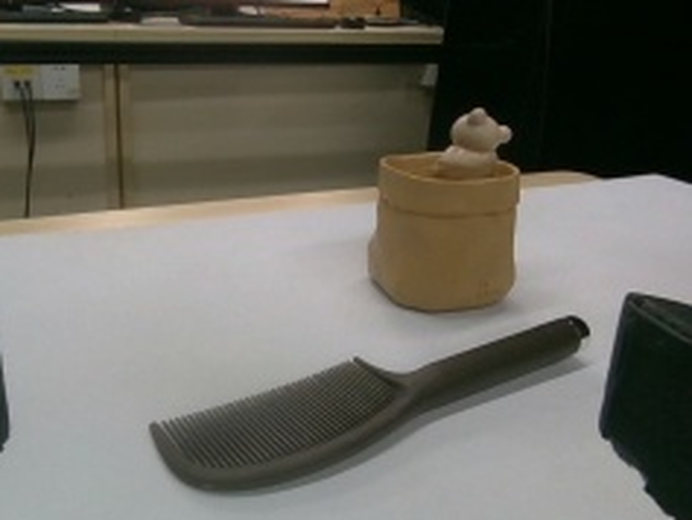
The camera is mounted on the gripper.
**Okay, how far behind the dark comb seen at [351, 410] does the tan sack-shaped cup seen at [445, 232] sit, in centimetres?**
~8.8 centimeters

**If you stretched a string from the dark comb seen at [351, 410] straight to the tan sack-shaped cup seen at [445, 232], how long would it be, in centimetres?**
~12.6 centimeters

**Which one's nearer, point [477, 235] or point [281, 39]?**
point [477, 235]

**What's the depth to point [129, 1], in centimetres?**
~162.7 centimeters

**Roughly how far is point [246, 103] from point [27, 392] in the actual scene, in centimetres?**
~141.2 centimeters

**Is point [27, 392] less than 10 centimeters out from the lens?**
nope

